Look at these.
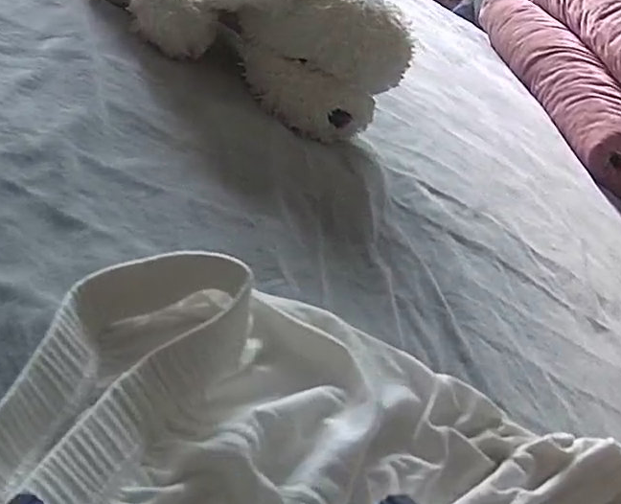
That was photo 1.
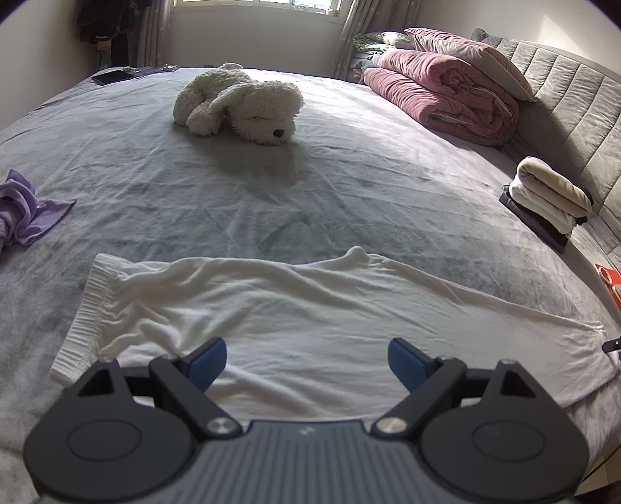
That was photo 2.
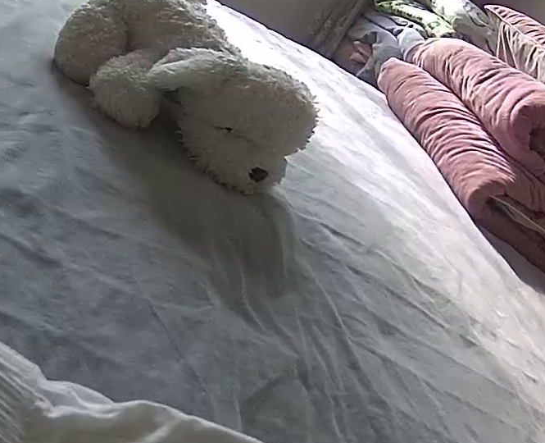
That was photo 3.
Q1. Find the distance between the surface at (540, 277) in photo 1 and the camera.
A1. The camera is 23.0 inches from the surface at (540, 277) in photo 1.

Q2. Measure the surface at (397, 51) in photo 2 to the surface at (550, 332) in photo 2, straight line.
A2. approx 52.2 inches

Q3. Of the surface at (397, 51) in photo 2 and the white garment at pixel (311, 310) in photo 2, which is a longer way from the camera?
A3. The surface at (397, 51) in photo 2, I'd say.

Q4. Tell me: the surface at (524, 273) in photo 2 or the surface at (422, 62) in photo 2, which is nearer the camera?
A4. Looks like the surface at (524, 273) in photo 2.

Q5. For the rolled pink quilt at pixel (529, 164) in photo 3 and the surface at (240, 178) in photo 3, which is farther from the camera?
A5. the rolled pink quilt at pixel (529, 164) in photo 3

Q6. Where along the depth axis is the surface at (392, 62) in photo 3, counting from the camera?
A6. 63.0 inches from the camera.

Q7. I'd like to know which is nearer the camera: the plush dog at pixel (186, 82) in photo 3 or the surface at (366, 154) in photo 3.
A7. The plush dog at pixel (186, 82) in photo 3, it seems.

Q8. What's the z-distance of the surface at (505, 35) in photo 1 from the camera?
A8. 55.0 inches, roughly.

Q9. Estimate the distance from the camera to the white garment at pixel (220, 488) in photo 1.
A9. 8.9 inches.

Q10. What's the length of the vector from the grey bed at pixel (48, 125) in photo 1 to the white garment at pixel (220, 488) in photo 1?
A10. They're about 8.3 inches apart.

